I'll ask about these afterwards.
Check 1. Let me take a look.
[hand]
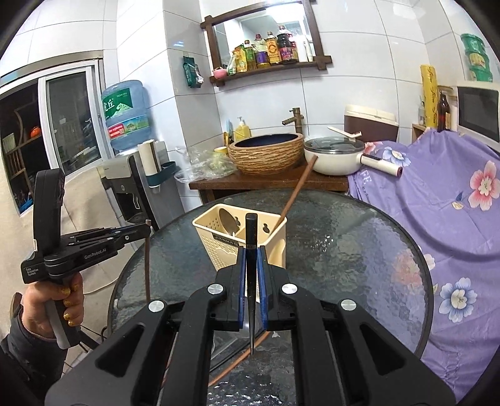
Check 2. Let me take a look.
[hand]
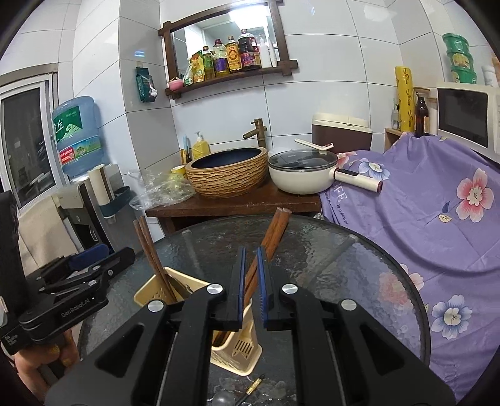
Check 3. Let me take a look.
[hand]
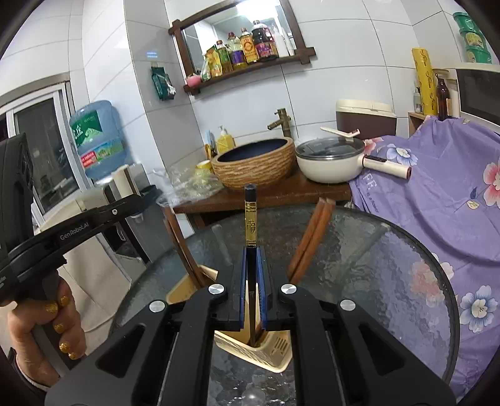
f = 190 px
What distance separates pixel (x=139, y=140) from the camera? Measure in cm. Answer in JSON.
{"answer_cm": 83.0}
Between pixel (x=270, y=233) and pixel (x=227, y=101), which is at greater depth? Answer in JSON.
{"answer": "pixel (x=227, y=101)"}
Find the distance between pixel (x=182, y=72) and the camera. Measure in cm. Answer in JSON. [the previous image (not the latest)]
{"answer_cm": 95.1}
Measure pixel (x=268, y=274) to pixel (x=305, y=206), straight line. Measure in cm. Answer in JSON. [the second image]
{"answer_cm": 61.5}
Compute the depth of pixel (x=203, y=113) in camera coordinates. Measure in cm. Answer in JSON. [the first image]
{"answer_cm": 108.6}
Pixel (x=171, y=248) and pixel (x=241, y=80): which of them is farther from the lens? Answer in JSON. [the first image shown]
{"answer": "pixel (x=241, y=80)"}
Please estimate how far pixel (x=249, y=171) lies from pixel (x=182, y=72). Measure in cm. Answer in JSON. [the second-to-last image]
{"answer_cm": 82.7}
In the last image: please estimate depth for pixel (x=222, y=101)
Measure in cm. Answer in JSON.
{"answer_cm": 102.1}
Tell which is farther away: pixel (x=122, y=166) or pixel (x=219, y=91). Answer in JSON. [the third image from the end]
{"answer": "pixel (x=219, y=91)"}
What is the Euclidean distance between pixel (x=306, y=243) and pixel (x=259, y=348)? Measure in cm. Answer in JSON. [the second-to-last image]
{"answer_cm": 29.9}
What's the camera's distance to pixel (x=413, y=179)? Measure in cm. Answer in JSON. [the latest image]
{"answer_cm": 44.0}
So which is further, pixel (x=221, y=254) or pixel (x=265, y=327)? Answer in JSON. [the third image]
{"answer": "pixel (x=221, y=254)"}
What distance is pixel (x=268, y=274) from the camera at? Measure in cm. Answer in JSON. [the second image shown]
{"answer_cm": 9.0}
